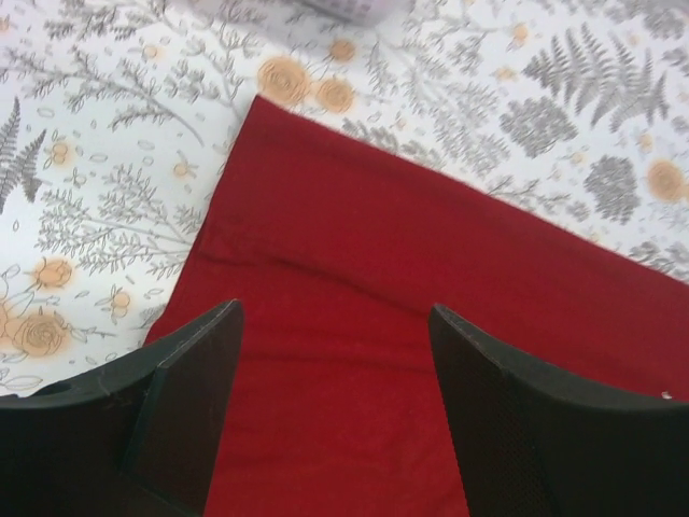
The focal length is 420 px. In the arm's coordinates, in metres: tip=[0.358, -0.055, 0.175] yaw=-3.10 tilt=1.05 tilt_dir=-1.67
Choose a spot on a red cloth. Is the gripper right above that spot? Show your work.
Red cloth: pixel (338, 239)
Where the gripper would land: (281, 320)
Gap right in the image ≈ 0.039 m
Gap up in the image ≈ 0.057 m
Image right, in the arm's axes = (cos(yaw), sin(yaw)) = (cos(-3.10), sin(-3.10)) = (-0.999, -0.042)
Image up, in the arm's axes = (-sin(yaw), cos(yaw)) = (0.042, -0.999)
Move = gap right × image right + gap up × image up = 0.039 × (-0.999, -0.042) + 0.057 × (0.042, -0.999) = (-0.037, -0.059) m
Target = tip + move = (0.358, -0.055) + (-0.037, -0.059) = (0.321, -0.114) m
Length of the move = √((-0.037)² + (-0.059)²) = 0.070 m
Lined up (within 0.02 m)? 0.070 ≥ 0.02, so no
